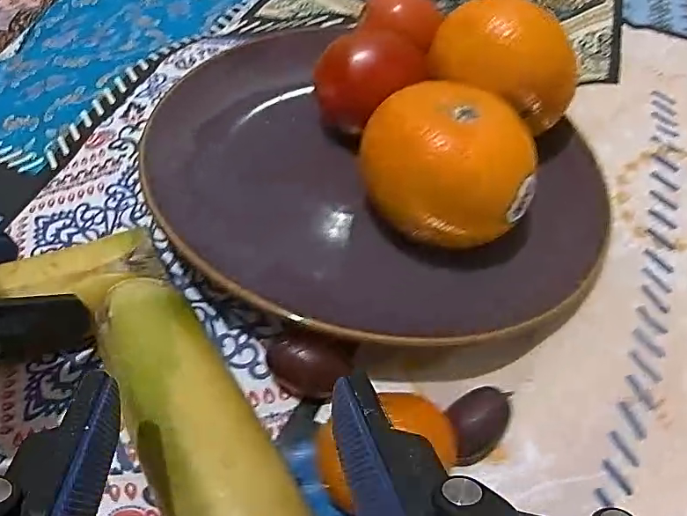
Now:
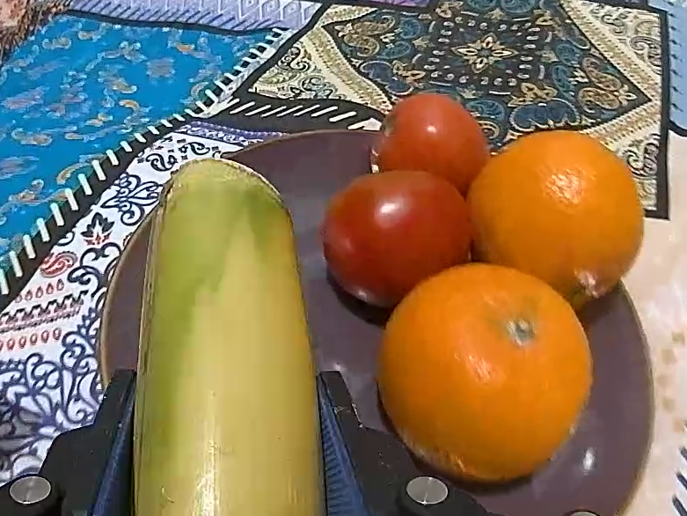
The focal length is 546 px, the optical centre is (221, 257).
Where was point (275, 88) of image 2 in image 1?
[277, 11]
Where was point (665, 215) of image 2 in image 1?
[615, 81]
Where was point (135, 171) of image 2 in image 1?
[161, 71]
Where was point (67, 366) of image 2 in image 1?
[110, 207]
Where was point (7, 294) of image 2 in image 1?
[56, 167]
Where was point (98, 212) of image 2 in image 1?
[132, 101]
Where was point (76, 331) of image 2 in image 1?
[117, 183]
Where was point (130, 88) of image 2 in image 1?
[154, 22]
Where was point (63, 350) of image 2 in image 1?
[107, 197]
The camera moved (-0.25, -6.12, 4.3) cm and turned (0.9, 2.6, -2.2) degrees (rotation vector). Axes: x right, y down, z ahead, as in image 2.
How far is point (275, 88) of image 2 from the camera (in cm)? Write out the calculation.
Match in image 1: (277, 11)
Lens distortion: too large to triangulate
Depth ≈ 29.5 cm
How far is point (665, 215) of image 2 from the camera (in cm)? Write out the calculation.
Match in image 1: (615, 81)
Lens distortion: too large to triangulate
Depth ≈ 18.5 cm
